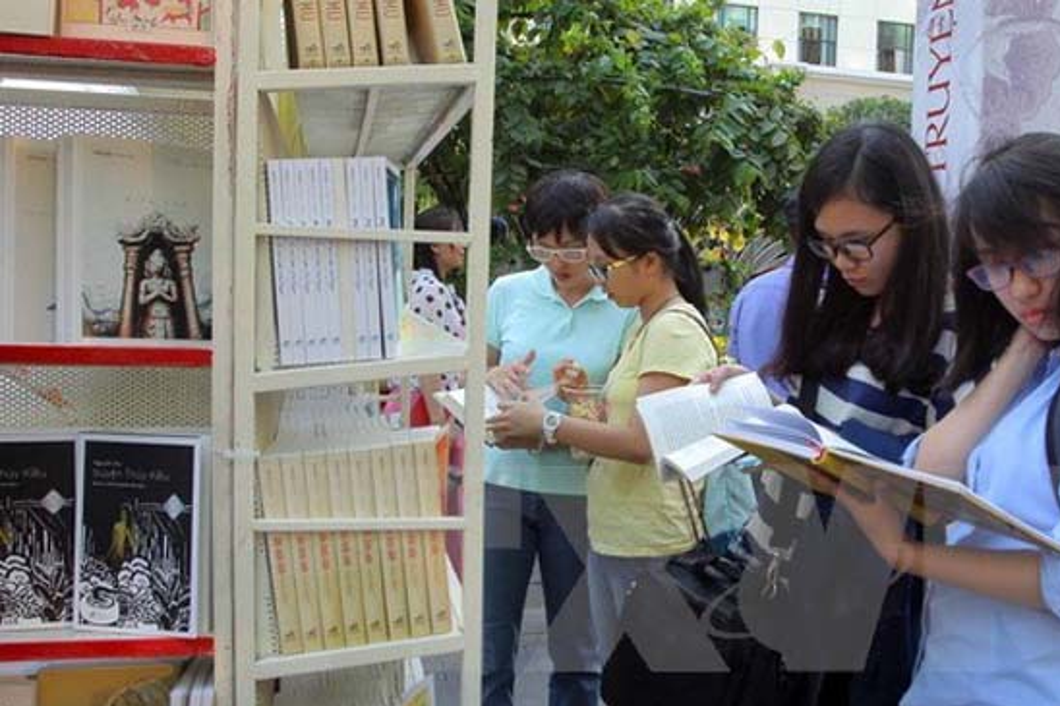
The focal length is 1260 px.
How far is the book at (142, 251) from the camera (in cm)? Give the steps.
Edge pixels: (129, 139), (129, 339)
Actual size ≈ 30.1 cm
Size in the image = 339 - 139 = 200 px
Distance = focal length × actual size / size in the image = 1260 × 30.1 / 200 = 189.6 cm
